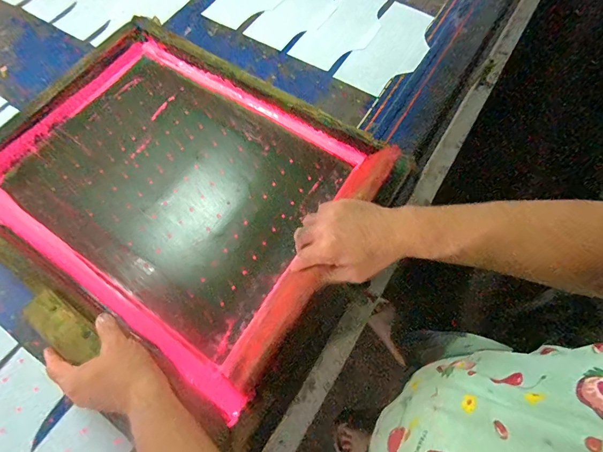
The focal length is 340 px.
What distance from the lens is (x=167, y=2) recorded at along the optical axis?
0.832 meters

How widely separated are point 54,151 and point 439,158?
729 mm

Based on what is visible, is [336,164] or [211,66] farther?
[211,66]

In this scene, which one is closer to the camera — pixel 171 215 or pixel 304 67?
pixel 171 215

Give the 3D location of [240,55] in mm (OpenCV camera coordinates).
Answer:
(-133, -374, 751)

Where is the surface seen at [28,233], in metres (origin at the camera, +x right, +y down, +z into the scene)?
(-0.456, 0.012, 0.572)

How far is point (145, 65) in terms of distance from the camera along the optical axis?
0.740 metres

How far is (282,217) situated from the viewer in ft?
1.925

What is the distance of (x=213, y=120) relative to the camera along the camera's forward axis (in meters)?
0.672

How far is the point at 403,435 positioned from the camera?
14.50 inches

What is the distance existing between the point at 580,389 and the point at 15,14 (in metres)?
1.252

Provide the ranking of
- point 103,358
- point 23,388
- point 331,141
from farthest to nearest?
1. point 331,141
2. point 23,388
3. point 103,358

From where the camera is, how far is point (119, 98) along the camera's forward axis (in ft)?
2.328

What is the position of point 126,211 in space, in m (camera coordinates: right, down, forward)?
(-0.306, -0.026, 0.599)

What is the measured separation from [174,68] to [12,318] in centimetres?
54.9

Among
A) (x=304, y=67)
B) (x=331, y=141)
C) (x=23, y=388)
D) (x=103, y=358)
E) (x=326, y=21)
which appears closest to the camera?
(x=103, y=358)

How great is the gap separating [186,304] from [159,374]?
127 mm

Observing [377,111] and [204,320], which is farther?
[377,111]

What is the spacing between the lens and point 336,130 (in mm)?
627

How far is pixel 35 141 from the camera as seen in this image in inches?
25.96

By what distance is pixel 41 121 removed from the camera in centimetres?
67.0

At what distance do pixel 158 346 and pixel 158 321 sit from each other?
0.121 feet

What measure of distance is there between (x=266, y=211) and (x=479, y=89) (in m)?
0.492
